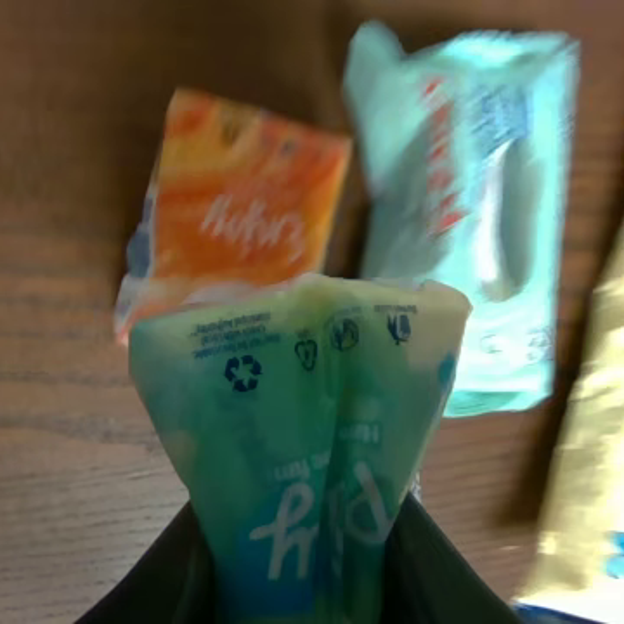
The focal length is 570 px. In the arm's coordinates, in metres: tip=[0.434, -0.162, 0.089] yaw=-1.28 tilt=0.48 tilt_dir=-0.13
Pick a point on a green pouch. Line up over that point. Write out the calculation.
Green pouch: at (297, 416)
Where the gripper would land: (286, 512)
Error right in the picture ≈ -0.003 m
Error up in the picture ≈ 0.022 m
Picture right, in the arm's axes = (cos(yaw), sin(yaw)) = (cos(-1.28), sin(-1.28)) = (0.287, -0.958)
Picture up, in the arm's axes = (-sin(yaw), cos(yaw)) = (0.958, 0.287)
Move = error right × picture right + error up × picture up = -0.003 × (0.287, -0.958) + 0.022 × (0.958, 0.287) = (0.020, 0.009) m
Goal = tip + move = (0.434, -0.162) + (0.020, 0.009) = (0.454, -0.153) m
Length of the move = √(0.020² + 0.009²) = 0.022 m
Lined up before moving (within 0.02 m)? 0.022 ≥ 0.02, so no
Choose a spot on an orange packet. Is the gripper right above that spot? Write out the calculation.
Orange packet: at (241, 219)
Where the gripper would land: (286, 512)
Error right in the picture ≈ -0.001 m
Error up in the picture ≈ 0.058 m
Picture right, in the arm's axes = (cos(yaw), sin(yaw)) = (cos(-1.28), sin(-1.28)) = (0.287, -0.958)
Picture up, in the arm's axes = (-sin(yaw), cos(yaw)) = (0.958, 0.287)
Move = error right × picture right + error up × picture up = -0.001 × (0.287, -0.958) + 0.058 × (0.958, 0.287) = (0.055, 0.018) m
Goal = tip + move = (0.434, -0.162) + (0.055, 0.018) = (0.489, -0.144) m
Length of the move = √(0.055² + 0.018²) = 0.058 m
Lined up (within 0.02 m)? 0.058 ≥ 0.02, so no
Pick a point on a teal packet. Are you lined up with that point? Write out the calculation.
Teal packet: at (479, 191)
Where the gripper would land: (286, 512)
Error right in the picture ≈ 0.063 m
Error up in the picture ≈ 0.066 m
Picture right, in the arm's axes = (cos(yaw), sin(yaw)) = (cos(-1.28), sin(-1.28)) = (0.287, -0.958)
Picture up, in the arm's axes = (-sin(yaw), cos(yaw)) = (0.958, 0.287)
Move = error right × picture right + error up × picture up = 0.063 × (0.287, -0.958) + 0.066 × (0.958, 0.287) = (0.081, -0.041) m
Goal = tip + move = (0.434, -0.162) + (0.081, -0.041) = (0.515, -0.203) m
Length of the move = √(0.081² + (-0.041)²) = 0.091 m
Lined up (within 0.02 m)? 0.091 ≥ 0.02, so no
